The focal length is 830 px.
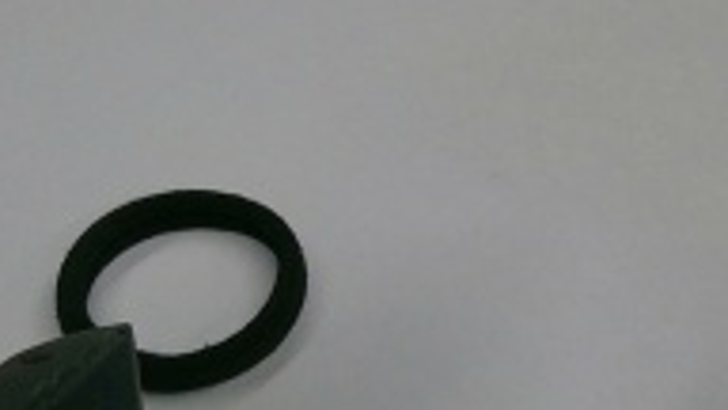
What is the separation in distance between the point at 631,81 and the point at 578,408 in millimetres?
109

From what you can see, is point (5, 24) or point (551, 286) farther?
point (5, 24)

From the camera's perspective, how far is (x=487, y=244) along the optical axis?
0.181m

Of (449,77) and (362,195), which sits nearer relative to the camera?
(362,195)

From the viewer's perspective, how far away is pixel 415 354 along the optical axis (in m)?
0.160

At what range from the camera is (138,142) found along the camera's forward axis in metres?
0.200

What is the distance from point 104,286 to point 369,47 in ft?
0.329

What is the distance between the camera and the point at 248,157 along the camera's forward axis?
19.8 centimetres

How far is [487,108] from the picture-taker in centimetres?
21.4

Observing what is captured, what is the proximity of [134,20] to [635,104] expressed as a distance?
135mm

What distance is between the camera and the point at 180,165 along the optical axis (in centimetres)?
19.6

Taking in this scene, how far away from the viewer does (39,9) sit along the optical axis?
0.237 meters

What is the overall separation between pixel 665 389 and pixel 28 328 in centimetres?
12.3

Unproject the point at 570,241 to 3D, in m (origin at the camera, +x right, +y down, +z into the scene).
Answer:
(0.047, 0.008, 0.182)

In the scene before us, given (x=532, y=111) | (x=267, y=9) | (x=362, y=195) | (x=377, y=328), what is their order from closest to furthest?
(x=377, y=328) → (x=362, y=195) → (x=532, y=111) → (x=267, y=9)

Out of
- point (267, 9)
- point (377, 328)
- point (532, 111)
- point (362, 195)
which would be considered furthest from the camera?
point (267, 9)

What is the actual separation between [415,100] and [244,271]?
0.070m

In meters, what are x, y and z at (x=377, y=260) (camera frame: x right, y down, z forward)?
(0.003, 0.012, 0.177)

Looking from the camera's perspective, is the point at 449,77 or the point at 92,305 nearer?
the point at 92,305

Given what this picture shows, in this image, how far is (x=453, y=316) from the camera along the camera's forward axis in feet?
0.546

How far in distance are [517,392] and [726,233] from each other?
71 mm

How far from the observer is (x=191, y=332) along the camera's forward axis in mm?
162

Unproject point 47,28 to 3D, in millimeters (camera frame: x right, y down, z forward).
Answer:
(-80, -44, 230)
